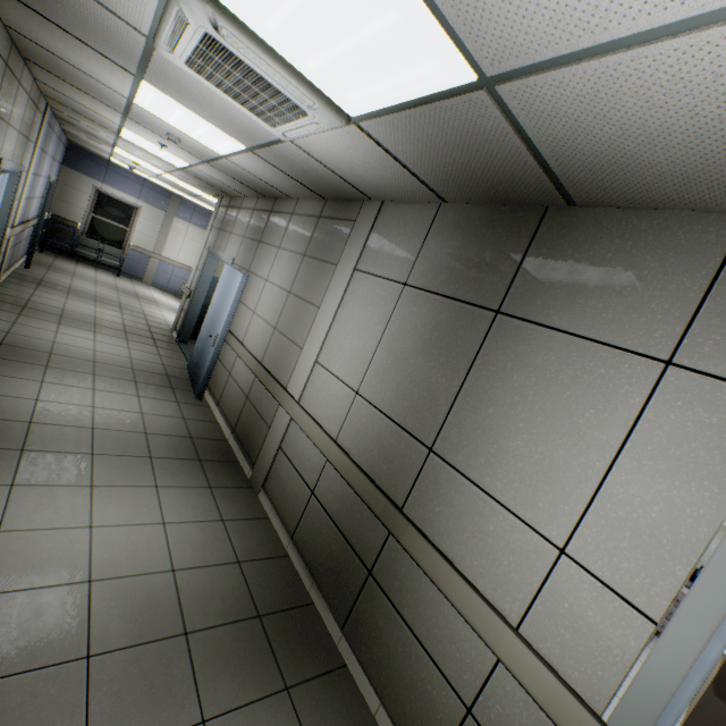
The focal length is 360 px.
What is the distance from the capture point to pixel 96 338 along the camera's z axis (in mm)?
6223

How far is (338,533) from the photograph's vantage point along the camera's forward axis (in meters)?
2.90

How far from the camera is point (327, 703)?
222cm

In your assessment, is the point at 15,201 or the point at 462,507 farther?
the point at 15,201

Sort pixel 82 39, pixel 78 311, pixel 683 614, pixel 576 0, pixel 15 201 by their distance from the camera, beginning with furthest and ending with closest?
pixel 78 311, pixel 15 201, pixel 82 39, pixel 683 614, pixel 576 0

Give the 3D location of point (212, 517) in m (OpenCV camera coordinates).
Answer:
(-1.37, 1.42, 3.32)

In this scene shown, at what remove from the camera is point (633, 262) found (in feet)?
5.94

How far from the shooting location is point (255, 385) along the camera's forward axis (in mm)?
4613

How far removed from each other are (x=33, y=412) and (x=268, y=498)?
2.52 m

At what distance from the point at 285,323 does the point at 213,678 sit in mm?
3258

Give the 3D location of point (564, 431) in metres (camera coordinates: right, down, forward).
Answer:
(1.03, 0.35, 1.87)

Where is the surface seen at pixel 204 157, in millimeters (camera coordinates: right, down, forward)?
(-2144, -2789, 4918)

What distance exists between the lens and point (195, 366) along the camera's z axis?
20.0 ft

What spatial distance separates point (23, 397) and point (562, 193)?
520 cm

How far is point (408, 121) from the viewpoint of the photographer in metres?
1.95

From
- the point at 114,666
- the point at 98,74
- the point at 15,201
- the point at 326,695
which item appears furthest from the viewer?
the point at 15,201

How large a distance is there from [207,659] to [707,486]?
2.74 meters

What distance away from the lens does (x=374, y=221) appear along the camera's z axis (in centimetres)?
351

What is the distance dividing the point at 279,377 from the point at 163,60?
285cm

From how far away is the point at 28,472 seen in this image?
294cm

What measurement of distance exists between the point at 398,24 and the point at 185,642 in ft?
10.9

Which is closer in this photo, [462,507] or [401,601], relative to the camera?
[462,507]

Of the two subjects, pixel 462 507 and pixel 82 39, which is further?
pixel 82 39
